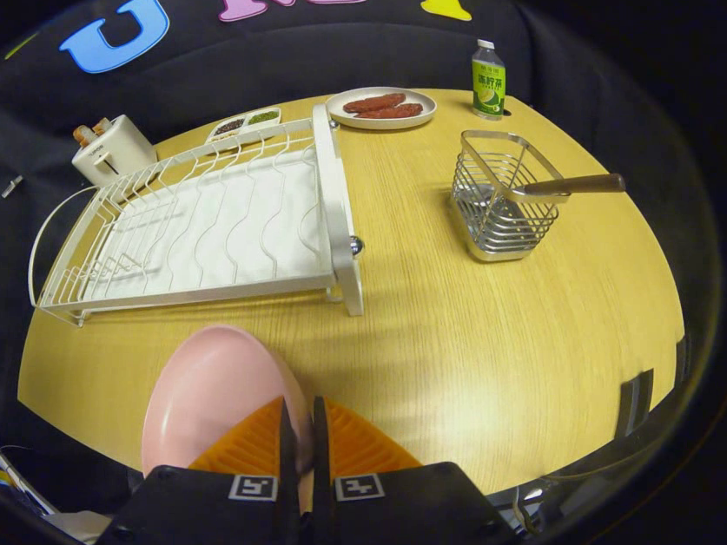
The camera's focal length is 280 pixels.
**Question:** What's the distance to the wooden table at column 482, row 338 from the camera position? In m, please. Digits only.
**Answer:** 0.221

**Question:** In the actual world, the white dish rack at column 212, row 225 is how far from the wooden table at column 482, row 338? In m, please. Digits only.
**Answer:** 0.318

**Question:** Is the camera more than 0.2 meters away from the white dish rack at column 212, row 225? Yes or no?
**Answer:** Yes

